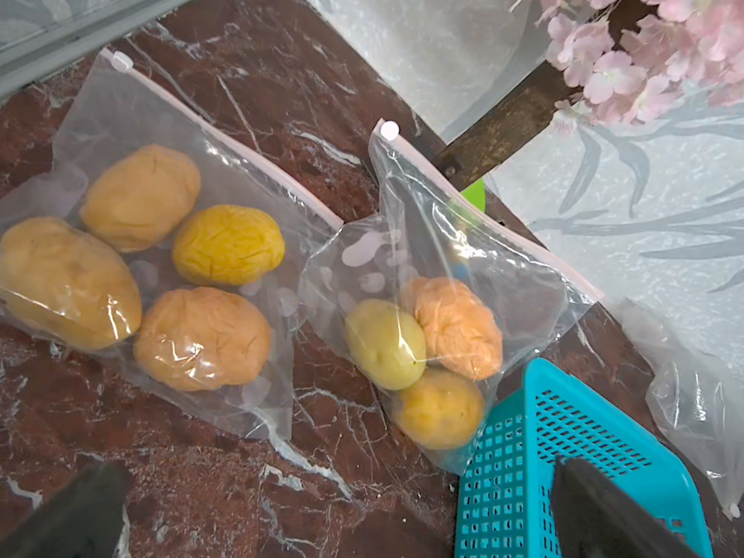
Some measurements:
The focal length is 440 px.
Tell me whether the bag at <164, 234> needs to go down or up in the image to reach the yellow potato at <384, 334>.
Answer: down
Horizontal position check: is the yellow potato right or left of the bag at <164, 234> in the image?
Answer: right
If the camera-carrying gripper advances 40cm, do the fingertips travel past the point even with the yellow potato?
Answer: yep
